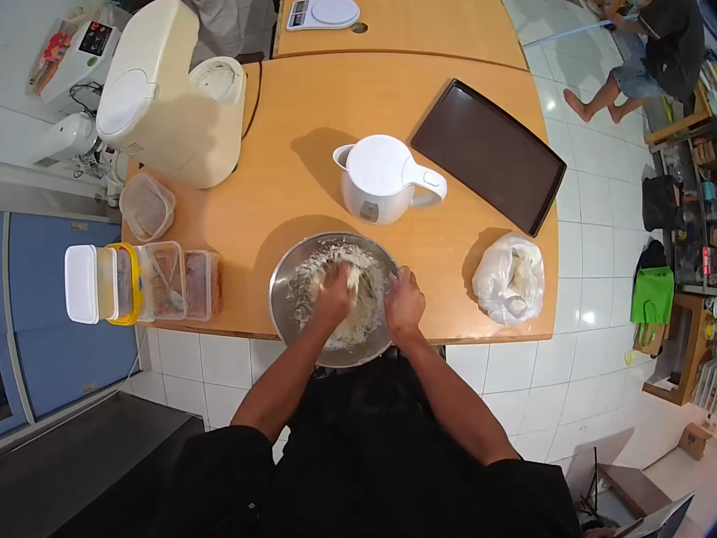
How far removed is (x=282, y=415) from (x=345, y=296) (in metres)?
0.259

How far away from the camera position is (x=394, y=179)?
17.99 inches

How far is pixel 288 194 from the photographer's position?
0.666m

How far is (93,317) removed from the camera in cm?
40.2

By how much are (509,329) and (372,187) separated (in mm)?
485

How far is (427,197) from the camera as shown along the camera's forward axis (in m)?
0.651

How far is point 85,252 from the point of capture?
0.394 metres

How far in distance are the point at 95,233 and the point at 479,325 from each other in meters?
1.567

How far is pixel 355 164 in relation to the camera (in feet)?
1.515

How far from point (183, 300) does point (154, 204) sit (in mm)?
277

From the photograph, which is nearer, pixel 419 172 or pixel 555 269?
pixel 419 172

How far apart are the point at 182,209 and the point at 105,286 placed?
0.956 feet

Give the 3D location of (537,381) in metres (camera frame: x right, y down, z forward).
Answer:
(0.987, 0.595, 1.365)

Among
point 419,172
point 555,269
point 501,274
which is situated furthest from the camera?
point 555,269

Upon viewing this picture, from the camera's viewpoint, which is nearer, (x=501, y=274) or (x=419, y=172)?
(x=419, y=172)

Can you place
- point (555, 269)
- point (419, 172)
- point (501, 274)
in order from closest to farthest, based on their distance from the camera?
point (419, 172), point (501, 274), point (555, 269)

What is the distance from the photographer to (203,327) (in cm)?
65.2

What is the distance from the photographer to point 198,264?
0.603 metres

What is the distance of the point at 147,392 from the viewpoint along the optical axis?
144.5 centimetres

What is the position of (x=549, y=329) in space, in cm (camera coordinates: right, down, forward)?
(50.2, 15.3, 67.0)

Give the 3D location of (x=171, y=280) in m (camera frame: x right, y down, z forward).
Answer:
(-0.406, 0.025, 0.579)

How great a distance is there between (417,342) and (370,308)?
0.207 m
